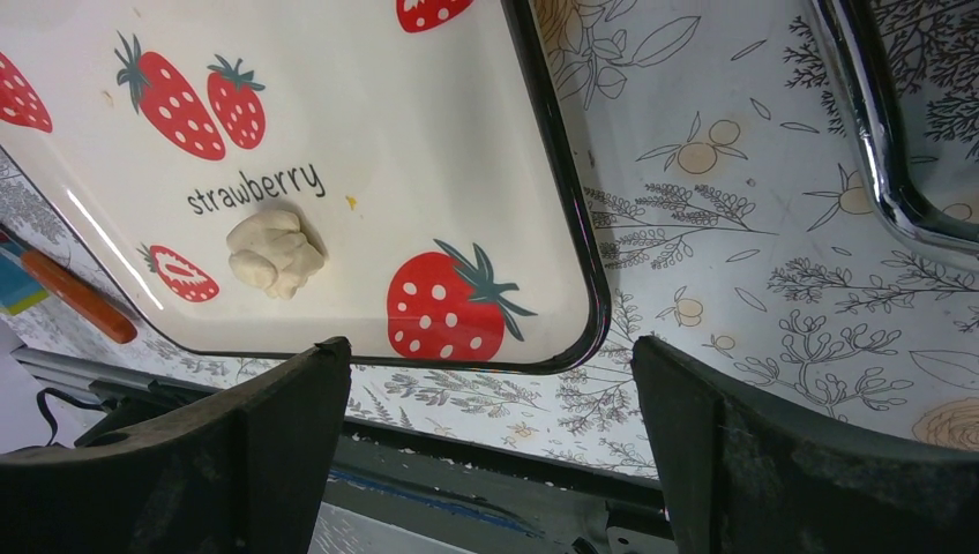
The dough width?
1.6 in
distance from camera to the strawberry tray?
7.8 in
